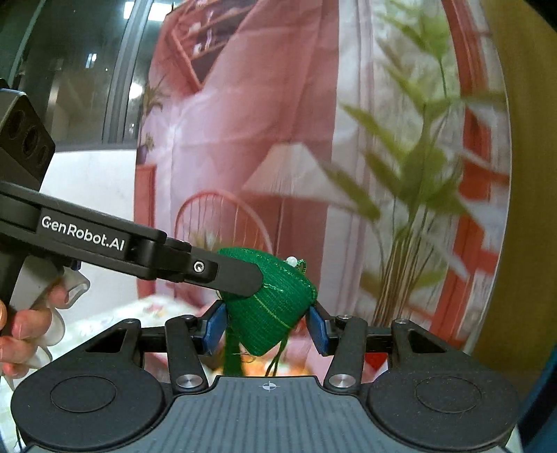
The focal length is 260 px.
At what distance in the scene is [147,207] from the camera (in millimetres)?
930

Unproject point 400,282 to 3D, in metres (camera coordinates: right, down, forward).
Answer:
(0.284, 0.083, 0.500)

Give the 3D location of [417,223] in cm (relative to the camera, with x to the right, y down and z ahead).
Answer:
(30.0, -4.0, 45.6)

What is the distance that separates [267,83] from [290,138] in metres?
0.181

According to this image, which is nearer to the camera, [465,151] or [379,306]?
[465,151]

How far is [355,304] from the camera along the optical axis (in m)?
0.567

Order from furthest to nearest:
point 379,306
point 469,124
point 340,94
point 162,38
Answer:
point 162,38
point 379,306
point 340,94
point 469,124

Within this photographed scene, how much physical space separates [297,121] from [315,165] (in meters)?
0.116

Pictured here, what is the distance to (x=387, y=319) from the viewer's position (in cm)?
53.2

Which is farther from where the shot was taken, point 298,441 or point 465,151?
point 465,151

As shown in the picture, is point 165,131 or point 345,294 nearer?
point 345,294

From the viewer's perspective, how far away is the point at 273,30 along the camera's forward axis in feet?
1.763

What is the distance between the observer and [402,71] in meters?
0.398

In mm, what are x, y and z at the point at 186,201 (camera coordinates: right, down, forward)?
(-254, -133, 782)

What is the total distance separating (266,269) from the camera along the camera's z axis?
0.133 metres

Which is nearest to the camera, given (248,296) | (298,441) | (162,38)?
(298,441)

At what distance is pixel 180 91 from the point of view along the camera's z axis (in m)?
0.764

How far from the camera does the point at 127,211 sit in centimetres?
109.4

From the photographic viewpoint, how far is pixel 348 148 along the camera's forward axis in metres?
0.494

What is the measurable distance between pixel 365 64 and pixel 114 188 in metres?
1.118

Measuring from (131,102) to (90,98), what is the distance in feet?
0.772

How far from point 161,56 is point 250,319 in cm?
114.9

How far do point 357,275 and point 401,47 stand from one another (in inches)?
20.80
